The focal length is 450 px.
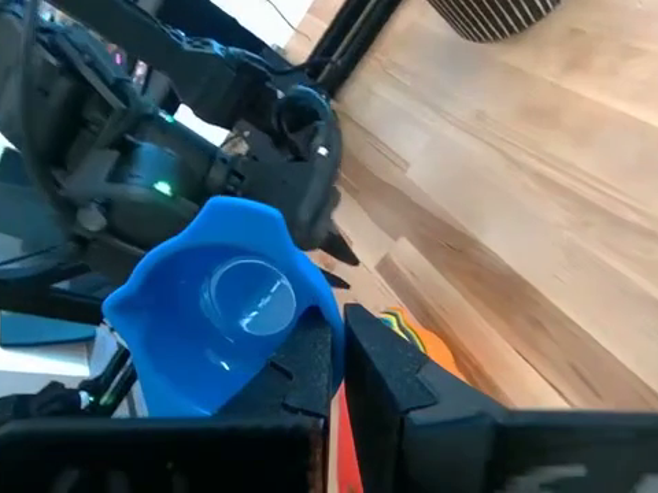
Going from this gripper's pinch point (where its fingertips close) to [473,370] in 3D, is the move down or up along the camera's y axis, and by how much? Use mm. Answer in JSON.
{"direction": "down", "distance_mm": 79}

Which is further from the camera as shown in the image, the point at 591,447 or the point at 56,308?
the point at 56,308

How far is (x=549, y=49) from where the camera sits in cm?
39.1

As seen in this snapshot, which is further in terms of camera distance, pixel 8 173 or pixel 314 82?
pixel 8 173

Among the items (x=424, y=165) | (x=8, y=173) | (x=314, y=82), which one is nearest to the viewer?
(x=424, y=165)

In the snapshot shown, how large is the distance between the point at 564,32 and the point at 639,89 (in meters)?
0.088

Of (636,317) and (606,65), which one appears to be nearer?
(636,317)

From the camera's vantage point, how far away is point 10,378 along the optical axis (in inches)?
102.22

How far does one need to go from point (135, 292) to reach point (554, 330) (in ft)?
1.013

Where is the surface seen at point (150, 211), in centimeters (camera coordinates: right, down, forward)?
(-8.9, -1.7, 21.4)

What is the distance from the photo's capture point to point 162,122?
274 mm

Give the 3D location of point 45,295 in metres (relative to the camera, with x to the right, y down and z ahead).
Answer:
(-0.365, 0.063, 0.542)

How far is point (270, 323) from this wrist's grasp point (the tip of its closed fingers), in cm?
1.9

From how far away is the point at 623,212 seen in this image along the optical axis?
32.1 centimetres

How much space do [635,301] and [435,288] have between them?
0.473 feet

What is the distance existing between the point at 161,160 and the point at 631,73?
340mm

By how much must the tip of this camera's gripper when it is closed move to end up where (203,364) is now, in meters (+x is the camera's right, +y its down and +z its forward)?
(-0.036, 0.013, 0.008)

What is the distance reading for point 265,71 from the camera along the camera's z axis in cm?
51.0

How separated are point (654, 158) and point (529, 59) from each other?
0.460ft

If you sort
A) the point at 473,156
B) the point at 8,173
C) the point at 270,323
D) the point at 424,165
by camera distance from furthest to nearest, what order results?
the point at 8,173, the point at 424,165, the point at 473,156, the point at 270,323

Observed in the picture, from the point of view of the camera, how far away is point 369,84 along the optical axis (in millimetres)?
532

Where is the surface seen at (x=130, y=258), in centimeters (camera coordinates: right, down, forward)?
(-10.3, 0.6, 22.2)

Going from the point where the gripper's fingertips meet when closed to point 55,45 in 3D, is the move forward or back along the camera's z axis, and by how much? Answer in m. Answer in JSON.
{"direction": "forward", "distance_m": 0.125}

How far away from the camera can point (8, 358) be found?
268.8 cm

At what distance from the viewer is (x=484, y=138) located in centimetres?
41.0

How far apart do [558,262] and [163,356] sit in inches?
12.22

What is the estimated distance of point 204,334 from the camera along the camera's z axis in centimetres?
12.0
